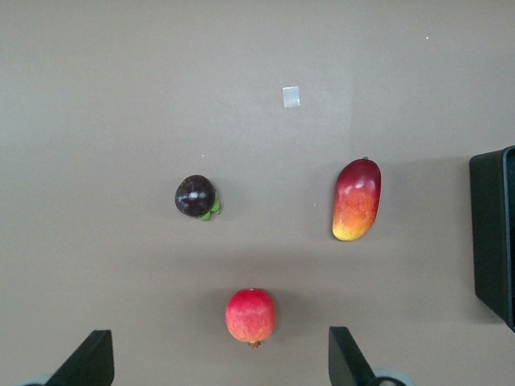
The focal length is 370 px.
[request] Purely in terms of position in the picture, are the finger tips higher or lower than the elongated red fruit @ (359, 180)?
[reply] Lower.
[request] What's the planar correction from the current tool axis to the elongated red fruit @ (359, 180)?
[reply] Right by 16.8 centimeters / up by 5.6 centimeters.
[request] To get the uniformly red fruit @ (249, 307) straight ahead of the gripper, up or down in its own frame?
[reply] Down.
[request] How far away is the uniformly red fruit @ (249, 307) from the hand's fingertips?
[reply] 37.9 centimeters.
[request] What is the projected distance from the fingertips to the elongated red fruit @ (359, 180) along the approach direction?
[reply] 35.3 centimeters.
